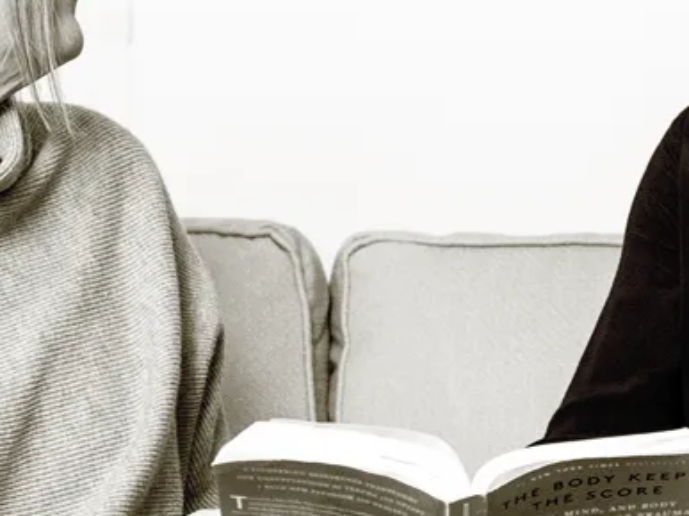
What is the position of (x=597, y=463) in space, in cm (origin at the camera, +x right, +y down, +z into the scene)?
(17, 14, 137)

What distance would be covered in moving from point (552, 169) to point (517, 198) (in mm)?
62

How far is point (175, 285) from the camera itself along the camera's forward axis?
1.84 meters

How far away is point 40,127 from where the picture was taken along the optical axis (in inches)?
71.9

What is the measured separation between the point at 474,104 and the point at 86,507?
1.10 meters

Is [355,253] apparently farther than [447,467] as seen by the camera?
Yes

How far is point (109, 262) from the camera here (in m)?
1.84

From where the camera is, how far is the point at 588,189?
2.66 metres

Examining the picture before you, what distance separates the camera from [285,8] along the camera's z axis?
8.87ft

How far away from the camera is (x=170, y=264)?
1854mm

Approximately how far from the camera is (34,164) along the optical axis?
1.80 m

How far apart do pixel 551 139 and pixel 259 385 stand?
27.0 inches

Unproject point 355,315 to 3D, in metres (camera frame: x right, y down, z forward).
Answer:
(0.01, 0.06, 2.22)

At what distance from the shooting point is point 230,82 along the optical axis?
8.95 ft

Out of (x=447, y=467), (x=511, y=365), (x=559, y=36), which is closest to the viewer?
(x=447, y=467)

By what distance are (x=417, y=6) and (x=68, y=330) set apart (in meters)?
1.04

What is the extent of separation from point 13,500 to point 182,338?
24 centimetres

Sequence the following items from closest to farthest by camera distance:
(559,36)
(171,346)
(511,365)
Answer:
(171,346), (511,365), (559,36)

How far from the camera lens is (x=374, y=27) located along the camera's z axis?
2689 millimetres

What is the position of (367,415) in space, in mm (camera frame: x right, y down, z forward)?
(25, 170, 2169)

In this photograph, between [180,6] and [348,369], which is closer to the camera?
[348,369]

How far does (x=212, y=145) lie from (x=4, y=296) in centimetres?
100

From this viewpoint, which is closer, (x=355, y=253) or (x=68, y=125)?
(x=68, y=125)
